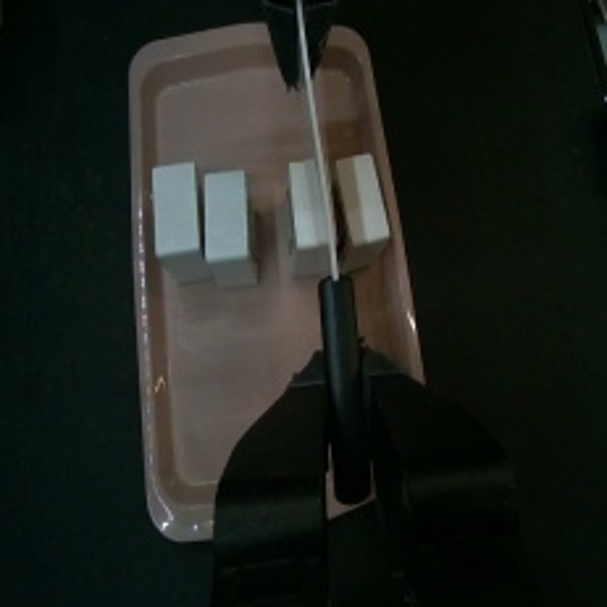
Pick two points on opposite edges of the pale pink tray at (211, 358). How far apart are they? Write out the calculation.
Real size ≈ 8.0 cm
Edge pixels: (134, 287), (289, 278)
Size in the image = sqrt((289 - 134)^2 + (287 - 278)^2) = 155 px
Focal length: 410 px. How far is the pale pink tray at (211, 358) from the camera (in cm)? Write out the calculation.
Depth = focal length * real size / size in the image = 410 * 8.0 / 155 = 21.2 cm
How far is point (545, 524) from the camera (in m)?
0.211
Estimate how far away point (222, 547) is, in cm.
7.0
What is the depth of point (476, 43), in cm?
26.4
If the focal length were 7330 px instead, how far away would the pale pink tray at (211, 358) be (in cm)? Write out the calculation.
Depth = focal length * real size / size in the image = 7330 * 8.0 / 155 = 378.3 cm
